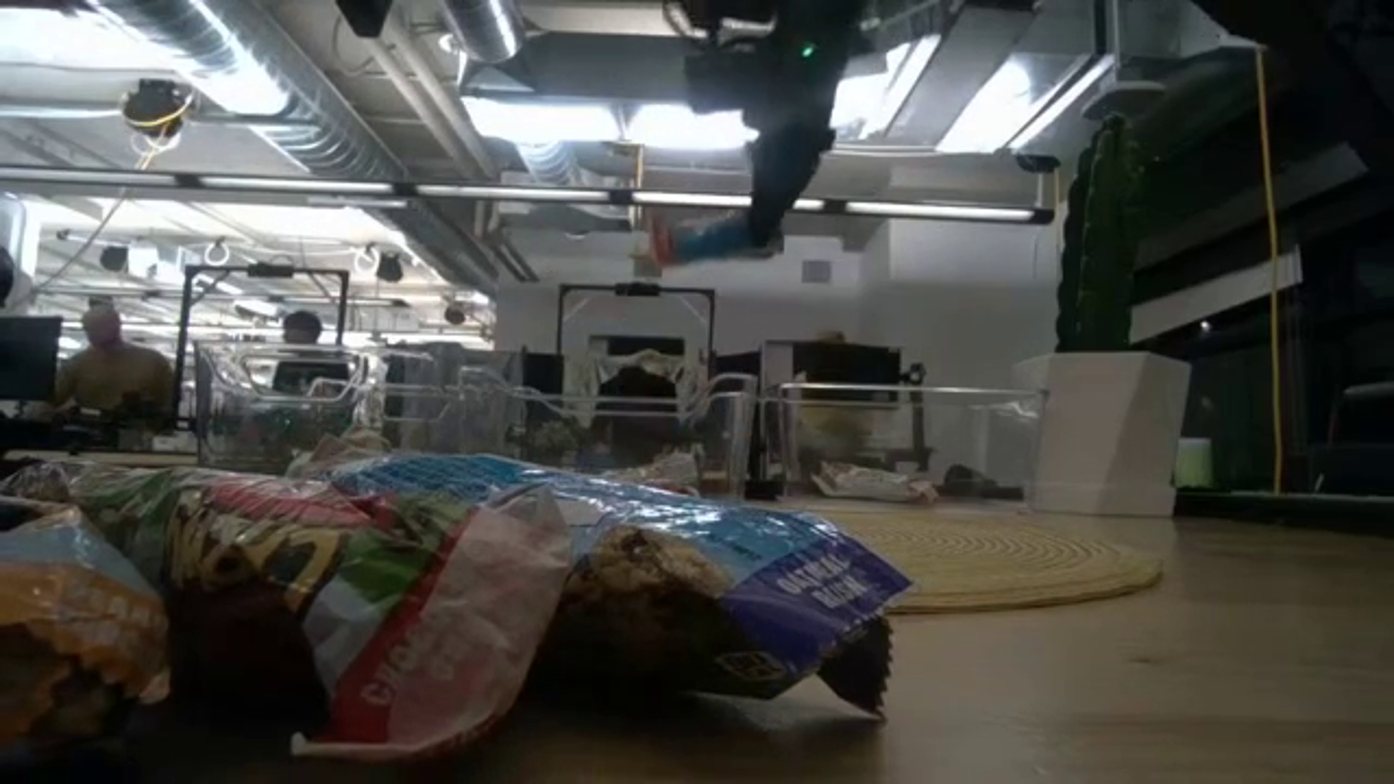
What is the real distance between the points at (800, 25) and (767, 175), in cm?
10.1
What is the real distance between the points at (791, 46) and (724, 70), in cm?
5.2
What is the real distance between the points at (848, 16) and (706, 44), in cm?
10.0
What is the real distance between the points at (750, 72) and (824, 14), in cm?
6.2
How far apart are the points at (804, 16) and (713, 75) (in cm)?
7.5
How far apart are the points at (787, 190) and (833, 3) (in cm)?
12.6
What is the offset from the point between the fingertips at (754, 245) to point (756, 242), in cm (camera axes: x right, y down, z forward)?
0.1, 0.0, -0.8
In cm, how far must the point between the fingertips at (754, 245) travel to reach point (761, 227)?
1.7
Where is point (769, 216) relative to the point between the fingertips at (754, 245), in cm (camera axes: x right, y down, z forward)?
1.0, -1.7, -1.8
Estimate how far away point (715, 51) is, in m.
0.485
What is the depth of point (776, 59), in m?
0.501
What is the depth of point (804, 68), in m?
0.492
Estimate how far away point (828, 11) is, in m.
0.484
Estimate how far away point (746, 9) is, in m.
0.516
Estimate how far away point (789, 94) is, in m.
0.436
